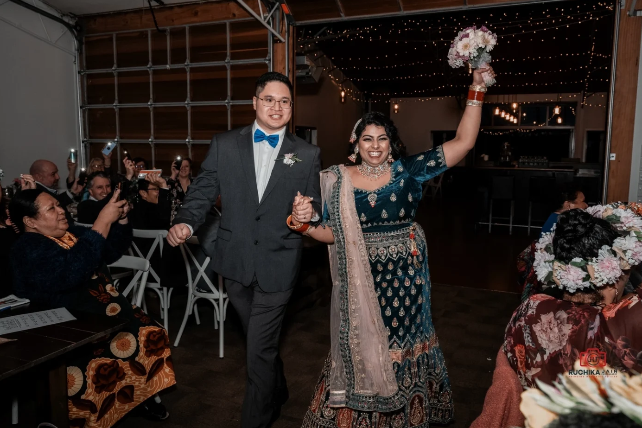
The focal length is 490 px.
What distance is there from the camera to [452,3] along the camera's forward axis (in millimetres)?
5533

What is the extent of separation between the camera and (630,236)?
1.54 m

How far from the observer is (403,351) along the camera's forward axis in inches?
91.3

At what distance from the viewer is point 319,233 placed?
91.9 inches

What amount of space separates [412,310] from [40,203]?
1.80 m

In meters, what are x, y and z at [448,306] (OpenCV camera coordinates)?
(1.20, 0.87, 4.59)

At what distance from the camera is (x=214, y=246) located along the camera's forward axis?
2.40 meters

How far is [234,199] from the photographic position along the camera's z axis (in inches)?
88.5

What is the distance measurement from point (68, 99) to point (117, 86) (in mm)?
788

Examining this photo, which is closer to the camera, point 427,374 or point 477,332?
point 427,374

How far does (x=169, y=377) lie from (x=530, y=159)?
9.29 metres

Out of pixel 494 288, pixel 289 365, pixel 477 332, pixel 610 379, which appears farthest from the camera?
pixel 494 288

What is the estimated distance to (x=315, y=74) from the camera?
8742mm

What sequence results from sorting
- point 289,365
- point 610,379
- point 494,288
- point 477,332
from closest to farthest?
point 610,379
point 289,365
point 477,332
point 494,288

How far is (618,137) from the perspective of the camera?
511cm

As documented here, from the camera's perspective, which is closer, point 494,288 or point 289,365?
point 289,365

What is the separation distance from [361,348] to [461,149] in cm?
104

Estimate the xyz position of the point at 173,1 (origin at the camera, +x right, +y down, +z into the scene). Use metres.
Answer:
(-2.06, -2.95, 6.77)

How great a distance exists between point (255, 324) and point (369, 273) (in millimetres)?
574

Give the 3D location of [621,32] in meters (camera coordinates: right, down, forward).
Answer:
(3.10, -1.87, 4.98)

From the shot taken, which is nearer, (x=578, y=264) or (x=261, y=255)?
(x=578, y=264)

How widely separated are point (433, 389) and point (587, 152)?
1417cm

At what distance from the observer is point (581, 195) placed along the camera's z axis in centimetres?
373
